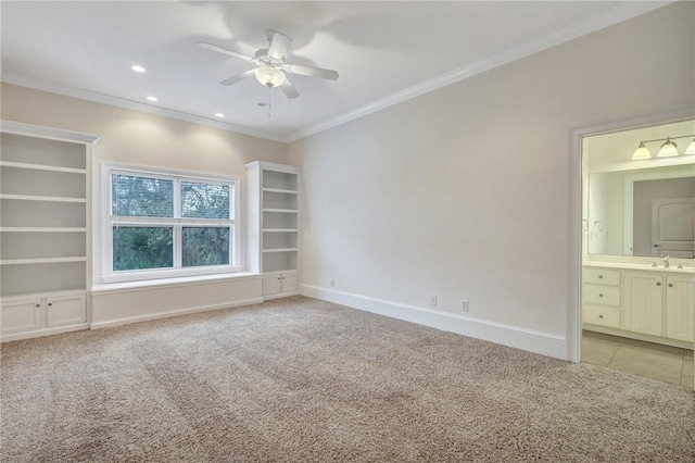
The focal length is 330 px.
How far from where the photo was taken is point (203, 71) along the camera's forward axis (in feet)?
12.1

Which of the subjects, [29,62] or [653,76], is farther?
[29,62]

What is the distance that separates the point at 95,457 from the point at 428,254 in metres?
3.47

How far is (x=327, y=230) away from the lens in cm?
560

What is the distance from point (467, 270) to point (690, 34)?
2592 mm

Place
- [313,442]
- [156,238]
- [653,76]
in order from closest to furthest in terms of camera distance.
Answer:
[313,442] → [653,76] → [156,238]

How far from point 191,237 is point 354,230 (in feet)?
8.59

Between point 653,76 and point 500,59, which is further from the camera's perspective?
point 500,59

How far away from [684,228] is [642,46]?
2380 mm

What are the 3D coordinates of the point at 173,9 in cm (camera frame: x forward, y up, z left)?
(266, 179, 141)

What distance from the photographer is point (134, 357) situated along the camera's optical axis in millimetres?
3156

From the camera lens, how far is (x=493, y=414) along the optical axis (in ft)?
7.06

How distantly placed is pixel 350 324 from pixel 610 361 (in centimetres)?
272

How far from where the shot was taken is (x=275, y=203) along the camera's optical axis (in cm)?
616

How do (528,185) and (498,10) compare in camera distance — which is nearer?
(498,10)

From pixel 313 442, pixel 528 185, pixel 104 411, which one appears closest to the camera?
pixel 313 442

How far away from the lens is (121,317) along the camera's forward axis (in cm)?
419

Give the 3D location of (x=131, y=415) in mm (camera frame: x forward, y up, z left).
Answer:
(2150, -1200, 1405)

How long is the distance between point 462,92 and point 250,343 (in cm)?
366

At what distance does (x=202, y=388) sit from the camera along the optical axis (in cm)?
253

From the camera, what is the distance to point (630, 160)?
4.14 metres

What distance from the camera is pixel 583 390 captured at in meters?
2.48

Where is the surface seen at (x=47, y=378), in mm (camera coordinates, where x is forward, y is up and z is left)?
(2688, -1199, 2446)
